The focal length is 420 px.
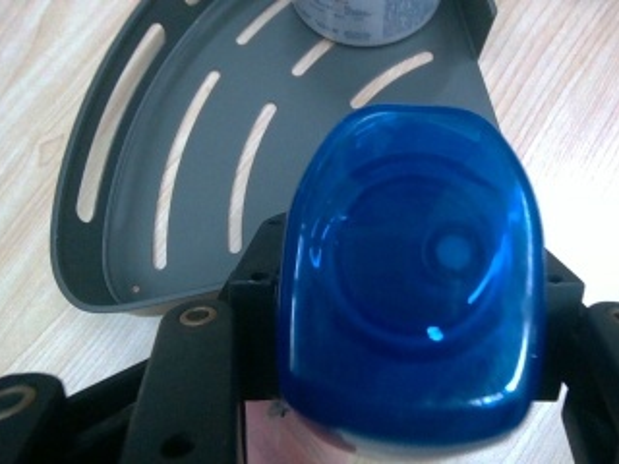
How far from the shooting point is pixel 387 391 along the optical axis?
0.07 m

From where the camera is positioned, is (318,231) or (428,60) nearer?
(318,231)

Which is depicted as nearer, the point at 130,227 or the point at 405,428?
the point at 405,428

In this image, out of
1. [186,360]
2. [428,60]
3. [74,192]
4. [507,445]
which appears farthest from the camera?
[428,60]

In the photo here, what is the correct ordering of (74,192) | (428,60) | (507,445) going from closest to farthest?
(507,445) → (74,192) → (428,60)

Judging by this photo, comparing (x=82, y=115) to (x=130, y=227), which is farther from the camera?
(x=130, y=227)

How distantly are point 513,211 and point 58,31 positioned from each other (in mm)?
298

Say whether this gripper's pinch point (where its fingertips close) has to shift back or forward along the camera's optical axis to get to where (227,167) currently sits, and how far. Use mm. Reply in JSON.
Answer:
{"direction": "forward", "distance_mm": 123}

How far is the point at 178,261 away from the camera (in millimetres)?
227

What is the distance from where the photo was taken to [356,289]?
7.5 cm

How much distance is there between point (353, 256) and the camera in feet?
0.25

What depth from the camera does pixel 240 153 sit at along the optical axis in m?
0.24

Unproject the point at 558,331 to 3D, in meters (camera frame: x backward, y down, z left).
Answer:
(-0.075, 0.019, -0.047)

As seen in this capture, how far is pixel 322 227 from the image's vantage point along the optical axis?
0.08m

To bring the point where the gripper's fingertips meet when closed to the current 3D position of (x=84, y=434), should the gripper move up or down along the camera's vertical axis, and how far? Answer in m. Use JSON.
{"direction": "down", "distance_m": 0.023}

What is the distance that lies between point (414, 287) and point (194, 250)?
6.80 inches

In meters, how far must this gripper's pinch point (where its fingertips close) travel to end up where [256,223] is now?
0.12

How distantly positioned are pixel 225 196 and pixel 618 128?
0.709 ft

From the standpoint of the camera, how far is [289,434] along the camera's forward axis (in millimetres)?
200

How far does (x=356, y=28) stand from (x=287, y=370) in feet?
0.66

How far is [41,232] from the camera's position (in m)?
0.24

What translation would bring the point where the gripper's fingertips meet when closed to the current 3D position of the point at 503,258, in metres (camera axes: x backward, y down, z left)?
(0.040, -0.003, -0.015)

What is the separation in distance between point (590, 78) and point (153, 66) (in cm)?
24.5

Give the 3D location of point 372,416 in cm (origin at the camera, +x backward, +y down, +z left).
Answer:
(-6.9, 3.1, -1.0)

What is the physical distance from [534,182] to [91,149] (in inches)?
9.02

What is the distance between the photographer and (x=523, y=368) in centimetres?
6.8

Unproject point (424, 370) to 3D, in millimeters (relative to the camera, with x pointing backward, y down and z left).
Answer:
(-69, 23, -19)
